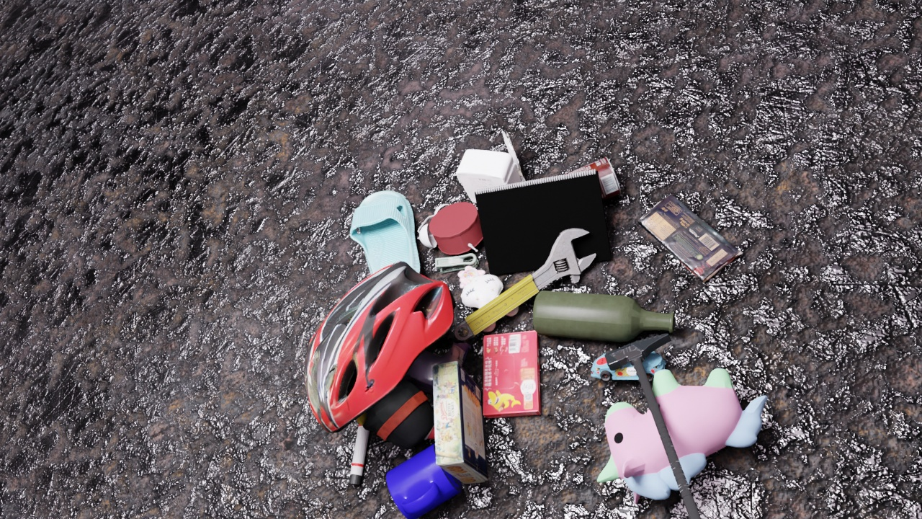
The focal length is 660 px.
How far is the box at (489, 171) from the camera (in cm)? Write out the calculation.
Edge pixels: (457, 179), (516, 153)
Physical span ≈ 11.5 cm
Span in the image = sqrt((516 - 457)^2 + (179 - 153)^2) = 64 px
Distance from the camera = focal length * physical span / span in the image = 660 * 11.5 / 64 = 118.6 cm
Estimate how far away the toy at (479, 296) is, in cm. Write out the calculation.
Edge pixels: (480, 268), (480, 329)
Physical span ≈ 10.3 cm
Span in the image = 329 - 268 = 61 px
Distance from the camera = focal length * physical span / span in the image = 660 * 10.3 / 61 = 111.4 cm
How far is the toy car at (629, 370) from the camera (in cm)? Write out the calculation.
Edge pixels: (591, 368), (665, 365)
Physical span ≈ 11.0 cm
Span in the image = sqrt((665 - 591)^2 + (368 - 365)^2) = 74 px
Distance from the camera = focal length * physical span / span in the image = 660 * 11.0 / 74 = 98.1 cm
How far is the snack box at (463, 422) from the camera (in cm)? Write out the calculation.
Edge pixels: (453, 361), (463, 483)
Physical span ≈ 18.0 cm
Span in the image = sqrt((463 - 453)^2 + (483 - 361)^2) = 122 px
Distance from the camera = focal length * physical span / span in the image = 660 * 18.0 / 122 = 97.4 cm
